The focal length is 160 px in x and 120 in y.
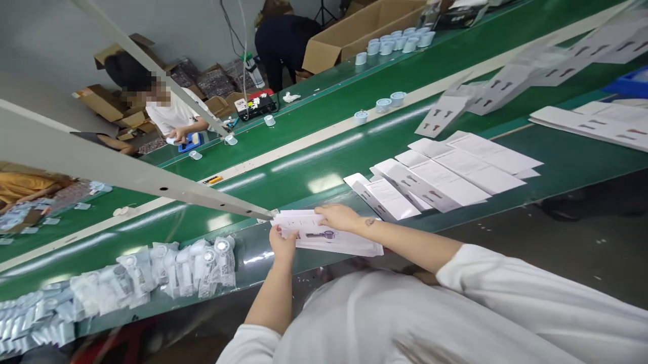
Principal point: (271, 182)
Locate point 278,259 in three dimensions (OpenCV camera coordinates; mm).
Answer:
(17, 261, 409)

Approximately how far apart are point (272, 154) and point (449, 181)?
0.63 meters

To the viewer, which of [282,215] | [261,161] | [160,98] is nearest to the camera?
[282,215]

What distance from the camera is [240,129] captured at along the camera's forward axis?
1014mm

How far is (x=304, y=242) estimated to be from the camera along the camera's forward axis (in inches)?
21.54

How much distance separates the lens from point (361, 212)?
1.855 ft

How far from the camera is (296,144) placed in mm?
780

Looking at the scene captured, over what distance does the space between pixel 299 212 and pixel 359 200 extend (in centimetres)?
22.8

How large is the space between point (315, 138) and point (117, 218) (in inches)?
51.24

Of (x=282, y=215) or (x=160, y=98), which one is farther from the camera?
(x=160, y=98)

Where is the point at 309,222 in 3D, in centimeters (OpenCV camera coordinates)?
(11.8, 16.2, 50.1)

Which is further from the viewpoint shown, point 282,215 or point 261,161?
point 261,161

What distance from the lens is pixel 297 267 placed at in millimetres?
937

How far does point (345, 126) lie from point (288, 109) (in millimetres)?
371

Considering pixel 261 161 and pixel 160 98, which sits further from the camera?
pixel 160 98

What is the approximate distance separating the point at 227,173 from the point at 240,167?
82 mm

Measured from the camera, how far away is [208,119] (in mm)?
893

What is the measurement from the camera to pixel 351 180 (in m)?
0.62

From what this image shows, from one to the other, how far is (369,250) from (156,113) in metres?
1.53

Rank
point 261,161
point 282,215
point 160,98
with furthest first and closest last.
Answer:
point 160,98 > point 261,161 > point 282,215

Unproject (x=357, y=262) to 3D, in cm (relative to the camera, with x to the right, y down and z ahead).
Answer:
(52.7, 64.9, 98.3)

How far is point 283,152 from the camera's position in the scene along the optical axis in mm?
795

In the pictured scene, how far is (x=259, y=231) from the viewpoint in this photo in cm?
65.8
